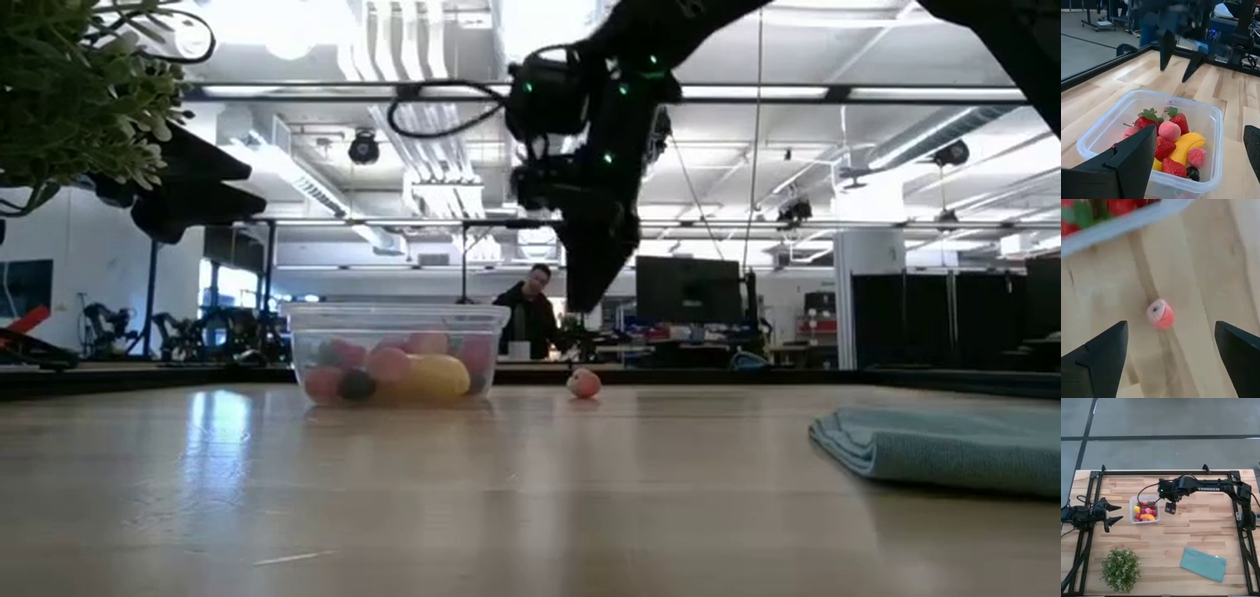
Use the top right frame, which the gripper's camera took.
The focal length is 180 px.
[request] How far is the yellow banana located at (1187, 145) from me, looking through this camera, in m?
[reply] Maybe 0.296 metres.
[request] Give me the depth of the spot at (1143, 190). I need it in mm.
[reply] Roughly 85 millimetres.
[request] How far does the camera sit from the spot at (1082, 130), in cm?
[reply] Close to 34.6 centimetres.
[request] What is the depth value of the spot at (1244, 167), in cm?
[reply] Depth: 29.1 centimetres.
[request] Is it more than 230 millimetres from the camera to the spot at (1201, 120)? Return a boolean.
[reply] true
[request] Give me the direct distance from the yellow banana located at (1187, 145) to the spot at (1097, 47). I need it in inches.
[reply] Just about 133.9 inches.
